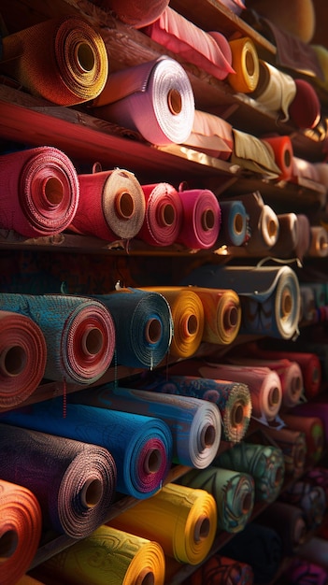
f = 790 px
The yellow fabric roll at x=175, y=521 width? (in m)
0.176 m
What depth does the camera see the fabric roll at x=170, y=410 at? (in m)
1.888 m
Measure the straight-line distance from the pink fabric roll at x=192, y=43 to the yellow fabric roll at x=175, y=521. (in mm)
1158 mm
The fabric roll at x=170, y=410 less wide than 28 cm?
Yes
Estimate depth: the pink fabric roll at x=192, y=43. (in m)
1.912 m
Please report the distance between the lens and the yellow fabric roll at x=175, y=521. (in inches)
75.1 in
